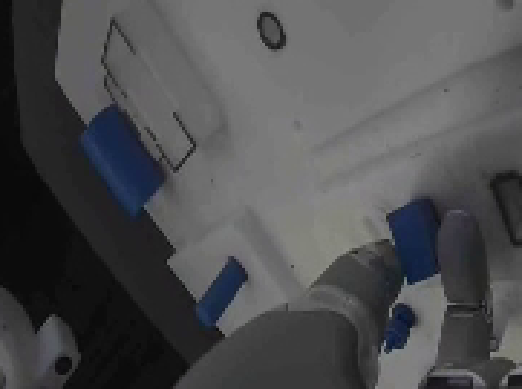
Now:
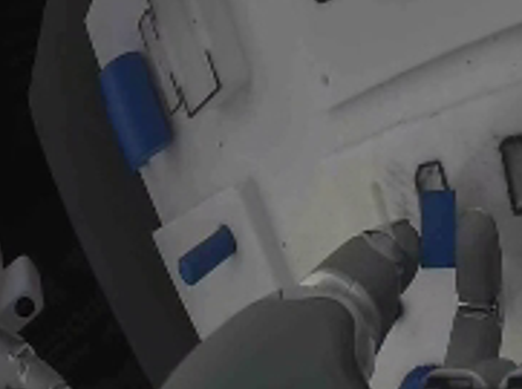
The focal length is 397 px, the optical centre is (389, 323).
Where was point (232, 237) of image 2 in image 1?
[241, 268]
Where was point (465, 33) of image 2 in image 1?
[437, 68]
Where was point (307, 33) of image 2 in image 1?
[268, 79]
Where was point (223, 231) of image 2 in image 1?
[232, 264]
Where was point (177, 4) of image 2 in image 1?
[134, 67]
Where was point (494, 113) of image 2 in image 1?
[482, 143]
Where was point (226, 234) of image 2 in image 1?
[235, 266]
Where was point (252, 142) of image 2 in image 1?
[241, 179]
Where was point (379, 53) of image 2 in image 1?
[348, 96]
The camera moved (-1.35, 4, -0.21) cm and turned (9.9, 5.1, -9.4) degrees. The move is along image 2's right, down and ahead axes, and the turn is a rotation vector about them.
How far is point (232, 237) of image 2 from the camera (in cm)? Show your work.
Match in image 1: (241, 268)
Lens distortion: too large to triangulate
Estimated depth ≈ 23.8 cm
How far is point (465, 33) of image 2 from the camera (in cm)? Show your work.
Match in image 1: (437, 68)
Lens distortion: too large to triangulate
Estimated depth ≈ 11.8 cm
